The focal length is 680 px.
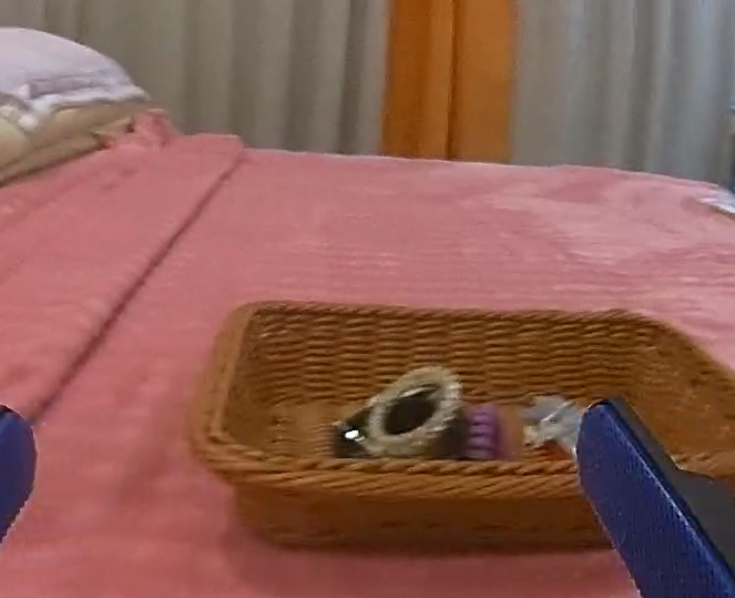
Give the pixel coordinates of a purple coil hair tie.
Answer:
[483, 435]

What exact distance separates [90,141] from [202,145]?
0.277m

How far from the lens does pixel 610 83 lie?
2.094 metres

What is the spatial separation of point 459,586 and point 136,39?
2053 mm

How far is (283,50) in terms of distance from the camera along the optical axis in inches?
77.46

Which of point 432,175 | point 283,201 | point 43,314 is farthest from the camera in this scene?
point 432,175

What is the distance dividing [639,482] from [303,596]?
207 millimetres

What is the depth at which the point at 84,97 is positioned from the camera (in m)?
1.049

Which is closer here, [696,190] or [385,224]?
[385,224]

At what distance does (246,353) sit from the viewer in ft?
1.219

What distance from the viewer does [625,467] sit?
0.099 meters

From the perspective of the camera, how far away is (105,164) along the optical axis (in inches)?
39.58

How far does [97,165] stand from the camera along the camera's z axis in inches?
38.67

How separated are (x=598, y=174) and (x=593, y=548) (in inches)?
51.05

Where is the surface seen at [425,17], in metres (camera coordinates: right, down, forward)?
(0.190, -0.862, 1.979)

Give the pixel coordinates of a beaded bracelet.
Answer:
[411,415]

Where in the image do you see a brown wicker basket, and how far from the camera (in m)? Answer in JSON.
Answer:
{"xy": [309, 485], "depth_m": 0.253}

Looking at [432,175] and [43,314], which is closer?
[43,314]

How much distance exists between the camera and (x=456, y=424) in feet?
1.012

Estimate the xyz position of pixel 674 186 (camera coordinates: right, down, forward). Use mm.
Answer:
(683, -230, 1388)
